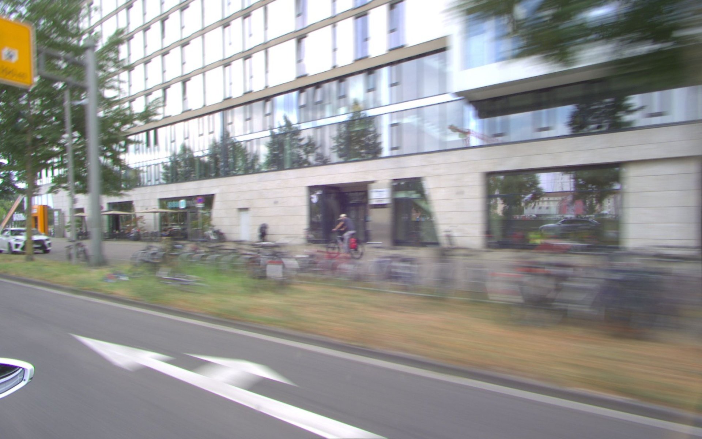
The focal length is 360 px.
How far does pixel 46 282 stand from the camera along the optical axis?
9.75 meters

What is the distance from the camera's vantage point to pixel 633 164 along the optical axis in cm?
1456

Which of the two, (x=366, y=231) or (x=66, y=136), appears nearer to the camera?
(x=66, y=136)

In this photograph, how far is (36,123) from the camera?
15100mm

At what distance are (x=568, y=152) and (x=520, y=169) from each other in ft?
6.47

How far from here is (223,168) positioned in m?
28.4

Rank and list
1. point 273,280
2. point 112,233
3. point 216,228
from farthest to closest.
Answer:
point 112,233 → point 216,228 → point 273,280

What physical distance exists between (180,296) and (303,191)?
16.9 m

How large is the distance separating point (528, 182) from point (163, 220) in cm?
3078

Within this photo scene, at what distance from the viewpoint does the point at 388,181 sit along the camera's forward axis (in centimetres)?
2023

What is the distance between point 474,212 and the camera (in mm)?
17709

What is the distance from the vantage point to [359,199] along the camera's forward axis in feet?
79.6

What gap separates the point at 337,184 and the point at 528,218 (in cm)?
1288

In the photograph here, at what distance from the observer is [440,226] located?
733 inches

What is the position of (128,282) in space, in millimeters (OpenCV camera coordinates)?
(-5110, 1238, 8218)

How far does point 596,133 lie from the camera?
1518 cm

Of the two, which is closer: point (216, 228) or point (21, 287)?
point (21, 287)

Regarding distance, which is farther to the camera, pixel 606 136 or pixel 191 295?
pixel 606 136

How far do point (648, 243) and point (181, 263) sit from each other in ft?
56.2

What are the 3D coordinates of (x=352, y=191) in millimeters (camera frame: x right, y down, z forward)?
(82, -2250, 24529)

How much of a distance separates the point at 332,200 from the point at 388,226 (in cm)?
800

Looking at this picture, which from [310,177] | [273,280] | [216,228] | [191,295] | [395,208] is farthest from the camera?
[216,228]

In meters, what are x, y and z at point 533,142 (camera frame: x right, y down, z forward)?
(8.25, -3.63, 16.21)
